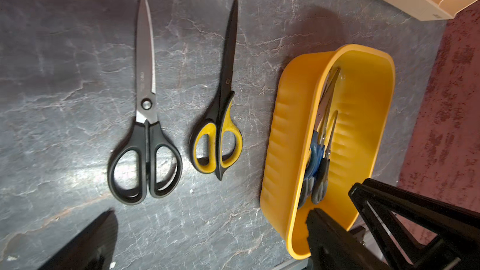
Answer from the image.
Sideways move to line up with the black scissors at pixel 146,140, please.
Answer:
Looks like 6.0 cm left.
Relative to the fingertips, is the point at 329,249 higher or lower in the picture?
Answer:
The point at 329,249 is lower in the picture.
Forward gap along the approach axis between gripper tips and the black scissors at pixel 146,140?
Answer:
8.8 cm forward.
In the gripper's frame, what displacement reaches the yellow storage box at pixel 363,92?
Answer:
It's 22.4 cm right, 2.4 cm down and 20.7 cm forward in the gripper's frame.
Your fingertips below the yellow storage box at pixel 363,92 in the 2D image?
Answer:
Yes.
